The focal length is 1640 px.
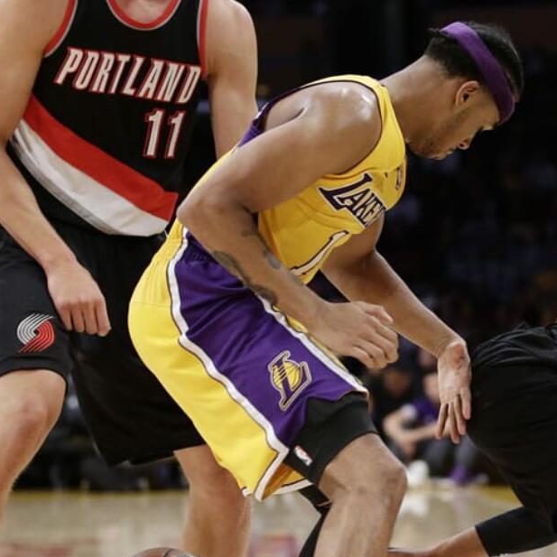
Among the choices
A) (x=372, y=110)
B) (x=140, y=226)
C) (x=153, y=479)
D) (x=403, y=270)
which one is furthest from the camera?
(x=403, y=270)

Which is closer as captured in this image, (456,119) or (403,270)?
(456,119)

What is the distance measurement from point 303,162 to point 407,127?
33 centimetres

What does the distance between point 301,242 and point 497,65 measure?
60cm

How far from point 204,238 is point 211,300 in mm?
212

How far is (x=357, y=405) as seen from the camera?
3.55 meters

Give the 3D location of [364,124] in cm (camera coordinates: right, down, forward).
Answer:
(19, -33, 356)

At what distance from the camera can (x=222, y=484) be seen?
14.1ft

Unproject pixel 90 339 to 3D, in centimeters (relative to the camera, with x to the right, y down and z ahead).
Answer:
(-47, 15, 411)

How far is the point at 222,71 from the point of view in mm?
4307

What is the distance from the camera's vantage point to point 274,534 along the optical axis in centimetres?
1027

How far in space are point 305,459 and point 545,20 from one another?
20.3 metres

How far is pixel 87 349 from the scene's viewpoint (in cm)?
412

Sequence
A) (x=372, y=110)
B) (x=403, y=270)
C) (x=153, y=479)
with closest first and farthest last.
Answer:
(x=372, y=110), (x=153, y=479), (x=403, y=270)

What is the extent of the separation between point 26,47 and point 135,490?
12.3m

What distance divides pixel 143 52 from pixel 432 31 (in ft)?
2.61

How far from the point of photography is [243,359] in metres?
3.64

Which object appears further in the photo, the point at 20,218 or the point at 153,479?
the point at 153,479

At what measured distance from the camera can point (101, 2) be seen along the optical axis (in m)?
4.14

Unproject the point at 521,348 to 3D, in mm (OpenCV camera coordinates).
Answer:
(594, 170, 4000)

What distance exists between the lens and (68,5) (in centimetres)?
410

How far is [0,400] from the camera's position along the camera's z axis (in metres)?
3.87

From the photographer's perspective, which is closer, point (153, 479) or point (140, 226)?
point (140, 226)
